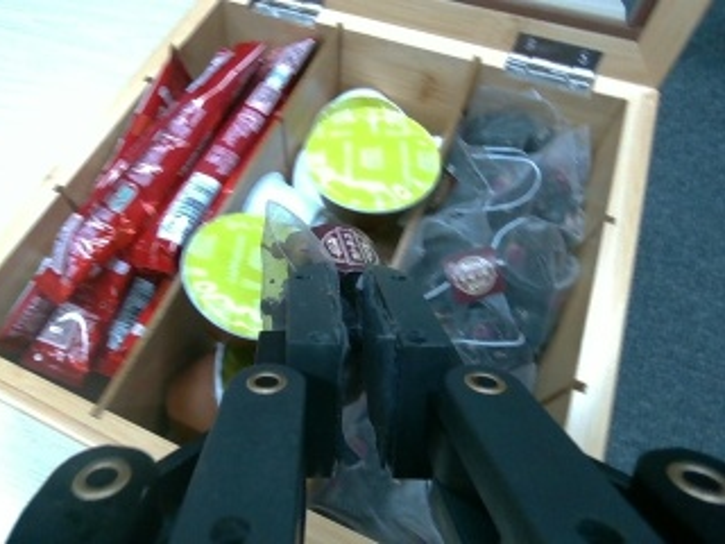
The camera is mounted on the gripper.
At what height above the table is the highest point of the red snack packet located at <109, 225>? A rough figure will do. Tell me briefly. The top of the red snack packet located at <109, 225> is 3 inches above the table.
